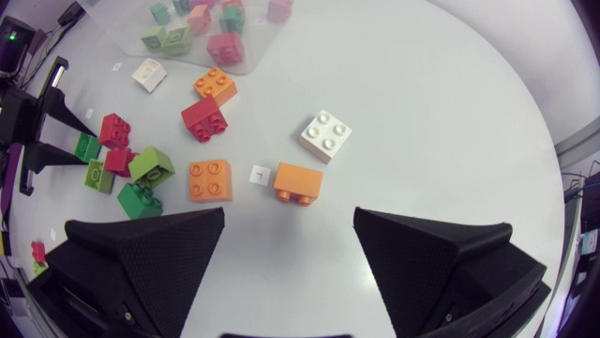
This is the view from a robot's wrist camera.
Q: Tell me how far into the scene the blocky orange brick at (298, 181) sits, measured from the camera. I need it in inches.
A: 5.8 in
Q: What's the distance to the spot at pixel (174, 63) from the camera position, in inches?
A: 8.6 in
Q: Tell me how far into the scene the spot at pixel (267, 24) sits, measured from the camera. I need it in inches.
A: 7.3 in
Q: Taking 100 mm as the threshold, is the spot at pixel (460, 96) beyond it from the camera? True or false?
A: true
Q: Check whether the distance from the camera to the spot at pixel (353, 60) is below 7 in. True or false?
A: false
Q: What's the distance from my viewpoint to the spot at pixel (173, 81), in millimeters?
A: 210 mm
